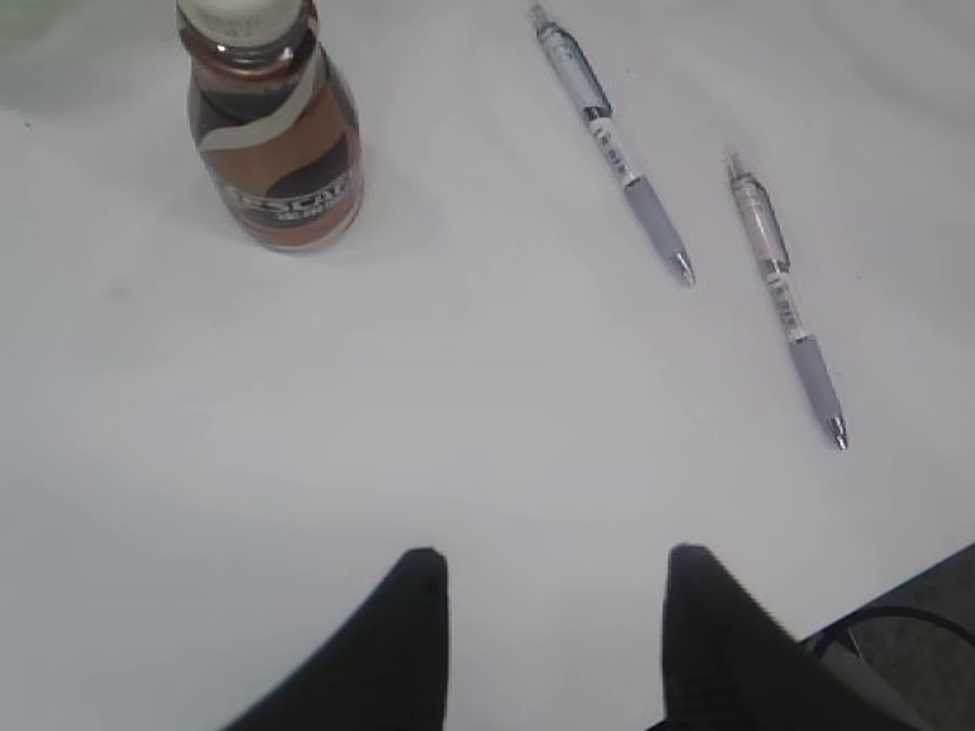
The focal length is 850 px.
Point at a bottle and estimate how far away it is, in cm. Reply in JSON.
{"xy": [271, 104], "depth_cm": 26.0}
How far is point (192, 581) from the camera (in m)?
0.345
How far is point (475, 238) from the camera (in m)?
0.387
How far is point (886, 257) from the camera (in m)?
0.423
